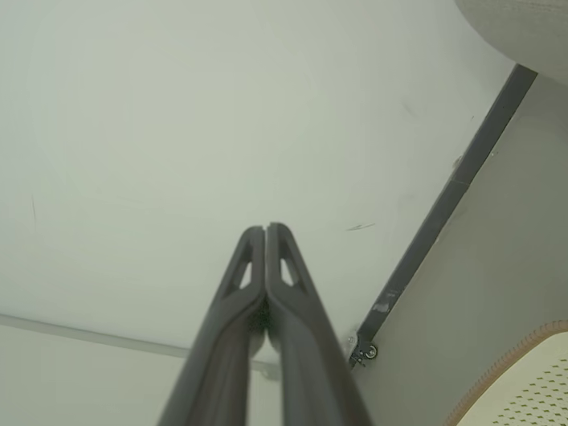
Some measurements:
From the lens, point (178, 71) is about 0.72 meters away.
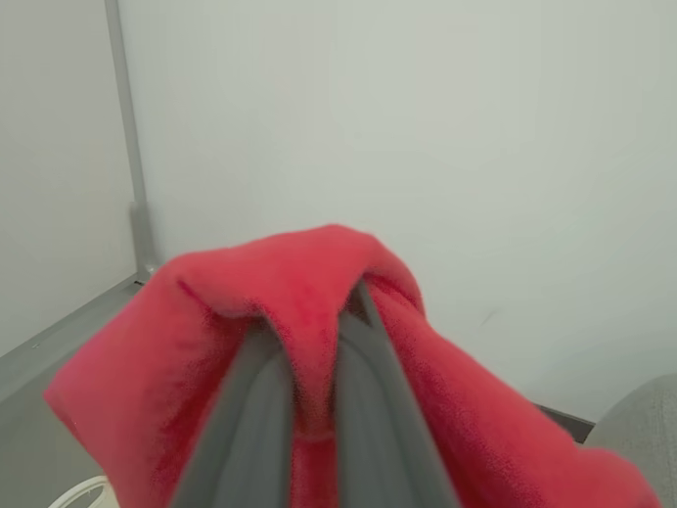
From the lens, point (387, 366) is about 0.08 meters away.
